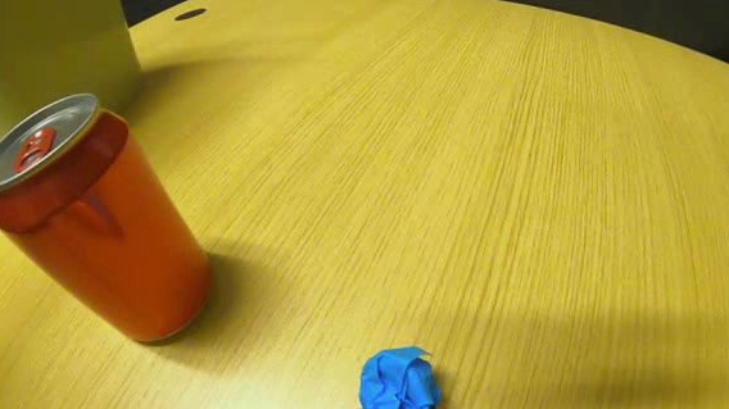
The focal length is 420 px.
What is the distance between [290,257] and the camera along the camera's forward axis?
0.185m

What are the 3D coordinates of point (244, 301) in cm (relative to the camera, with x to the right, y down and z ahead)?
(-5.1, 4.5, 16.9)

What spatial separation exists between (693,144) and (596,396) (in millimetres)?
237

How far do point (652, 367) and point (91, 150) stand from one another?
0.714 feet

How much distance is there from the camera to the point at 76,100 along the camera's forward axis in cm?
12.1

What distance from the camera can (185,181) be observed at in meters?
0.236

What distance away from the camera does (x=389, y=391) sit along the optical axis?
0.126 meters

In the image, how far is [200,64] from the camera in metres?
0.382

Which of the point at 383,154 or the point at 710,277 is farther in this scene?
the point at 383,154

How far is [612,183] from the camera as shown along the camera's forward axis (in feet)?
0.686

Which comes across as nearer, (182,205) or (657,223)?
(657,223)

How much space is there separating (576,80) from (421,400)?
312mm

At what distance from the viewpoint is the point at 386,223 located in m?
0.196

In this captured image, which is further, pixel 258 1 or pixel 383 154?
pixel 258 1

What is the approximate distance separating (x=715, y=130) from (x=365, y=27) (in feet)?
1.147

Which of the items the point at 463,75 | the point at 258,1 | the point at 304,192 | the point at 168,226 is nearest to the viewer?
the point at 168,226

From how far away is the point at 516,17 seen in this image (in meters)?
0.443

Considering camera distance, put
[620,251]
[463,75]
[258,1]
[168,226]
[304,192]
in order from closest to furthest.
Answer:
[168,226], [620,251], [304,192], [463,75], [258,1]

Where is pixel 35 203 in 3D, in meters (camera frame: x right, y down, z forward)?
(-0.097, -0.006, 0.097)

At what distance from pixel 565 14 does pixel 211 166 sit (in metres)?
0.499

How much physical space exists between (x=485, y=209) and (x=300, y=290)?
0.319 ft

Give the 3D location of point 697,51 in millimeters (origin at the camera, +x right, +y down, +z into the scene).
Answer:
(442, -270, 413)

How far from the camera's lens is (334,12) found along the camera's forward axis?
47.3cm
